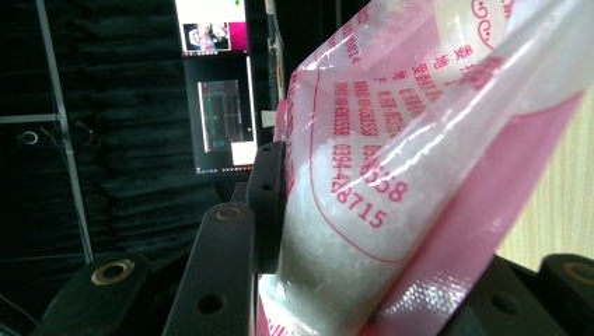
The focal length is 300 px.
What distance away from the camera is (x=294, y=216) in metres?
0.078

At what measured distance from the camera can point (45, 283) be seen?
2.466 m

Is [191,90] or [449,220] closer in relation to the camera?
[449,220]

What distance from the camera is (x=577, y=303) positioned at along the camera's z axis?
0.056 m

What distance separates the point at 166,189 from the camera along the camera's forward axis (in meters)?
2.352

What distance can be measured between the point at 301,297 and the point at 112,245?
2820 millimetres

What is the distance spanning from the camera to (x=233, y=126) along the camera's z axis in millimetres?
2017

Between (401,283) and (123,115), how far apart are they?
259.5 cm

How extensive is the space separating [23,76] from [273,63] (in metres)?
1.947

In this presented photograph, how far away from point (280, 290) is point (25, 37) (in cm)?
301.8

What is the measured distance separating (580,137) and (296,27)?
4.022ft

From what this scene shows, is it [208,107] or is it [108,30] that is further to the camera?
[108,30]

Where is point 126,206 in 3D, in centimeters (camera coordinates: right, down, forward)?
(-132.5, 30.7, 237.1)

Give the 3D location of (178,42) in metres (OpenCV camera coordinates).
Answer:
(-0.772, -0.826, 1.994)

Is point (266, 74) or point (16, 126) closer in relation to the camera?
point (266, 74)

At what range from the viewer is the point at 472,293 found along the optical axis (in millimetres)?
58

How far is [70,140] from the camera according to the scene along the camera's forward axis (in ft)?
7.511

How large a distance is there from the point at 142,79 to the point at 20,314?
217.3 cm

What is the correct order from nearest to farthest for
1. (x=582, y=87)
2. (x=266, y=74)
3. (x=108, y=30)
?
(x=582, y=87) < (x=266, y=74) < (x=108, y=30)

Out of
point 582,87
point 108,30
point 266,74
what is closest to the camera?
point 582,87

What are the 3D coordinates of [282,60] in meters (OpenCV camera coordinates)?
(-0.062, -0.502, 1.427)

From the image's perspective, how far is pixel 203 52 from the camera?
1963 millimetres

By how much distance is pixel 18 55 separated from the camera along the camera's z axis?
2.195 m
